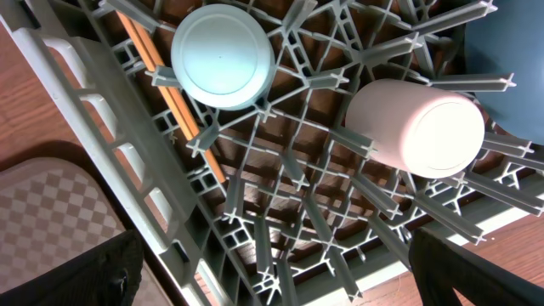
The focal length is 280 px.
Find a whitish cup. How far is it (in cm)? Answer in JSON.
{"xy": [416, 127], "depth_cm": 17.2}
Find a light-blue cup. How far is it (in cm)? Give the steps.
Position in the image: (223, 58)
Edge pixels: (187, 93), (257, 23)
Span in the image = sqrt((257 - 187)^2 + (93 - 23)^2) = 99 px
Physical span ≈ 5.6 cm
Distance from the camera = focal length * physical span / span in the image = 280 * 5.6 / 99 = 15.8 cm
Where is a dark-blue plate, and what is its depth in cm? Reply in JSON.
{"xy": [510, 51], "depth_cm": 19.2}
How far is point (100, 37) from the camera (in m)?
0.232
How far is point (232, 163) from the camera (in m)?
0.274
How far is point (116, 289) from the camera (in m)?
0.082
